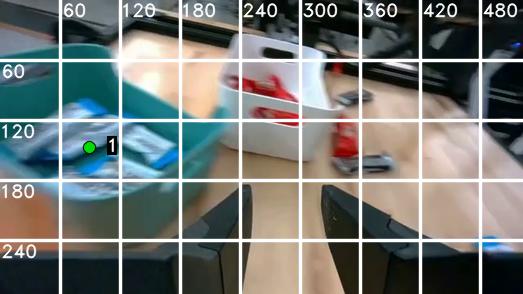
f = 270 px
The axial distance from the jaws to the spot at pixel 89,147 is 14 cm.
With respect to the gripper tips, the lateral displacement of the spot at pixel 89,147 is 18 cm left.
